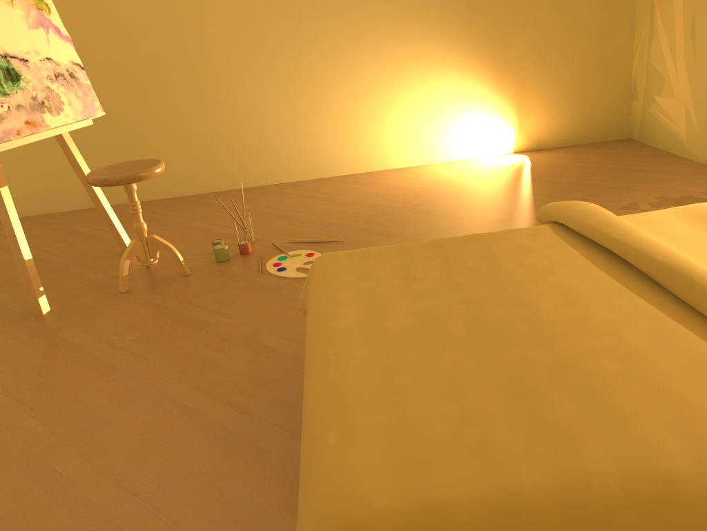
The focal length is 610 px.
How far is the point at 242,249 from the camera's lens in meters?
3.15

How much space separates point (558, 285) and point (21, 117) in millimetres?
2501

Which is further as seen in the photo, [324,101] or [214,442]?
[324,101]

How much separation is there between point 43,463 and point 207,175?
10.0 feet

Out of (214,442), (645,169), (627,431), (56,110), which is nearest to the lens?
(627,431)

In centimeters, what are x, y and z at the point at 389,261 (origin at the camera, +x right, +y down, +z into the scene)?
(10, -1, 168)

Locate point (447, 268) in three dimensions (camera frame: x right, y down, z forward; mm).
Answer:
(242, 8, 1582)

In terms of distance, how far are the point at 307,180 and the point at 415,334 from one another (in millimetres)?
3395

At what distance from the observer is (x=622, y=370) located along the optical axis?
3.51 ft

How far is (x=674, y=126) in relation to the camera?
3.98 metres

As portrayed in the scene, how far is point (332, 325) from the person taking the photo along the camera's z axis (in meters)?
1.35

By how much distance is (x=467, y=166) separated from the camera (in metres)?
4.38

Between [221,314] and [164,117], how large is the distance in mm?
2363

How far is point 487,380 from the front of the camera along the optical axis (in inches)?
42.8

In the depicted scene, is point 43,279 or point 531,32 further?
point 531,32

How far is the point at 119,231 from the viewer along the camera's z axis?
3.35 metres

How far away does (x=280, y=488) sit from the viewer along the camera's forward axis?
1510mm

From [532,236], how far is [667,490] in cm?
99

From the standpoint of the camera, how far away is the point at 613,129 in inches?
180

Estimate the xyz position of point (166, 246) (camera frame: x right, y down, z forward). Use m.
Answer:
(-0.90, -0.09, 2.93)

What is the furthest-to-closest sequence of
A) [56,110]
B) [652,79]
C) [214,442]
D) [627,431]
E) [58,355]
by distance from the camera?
[652,79] > [56,110] > [58,355] > [214,442] > [627,431]

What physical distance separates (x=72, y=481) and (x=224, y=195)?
9.88 ft

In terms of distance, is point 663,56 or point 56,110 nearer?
point 56,110
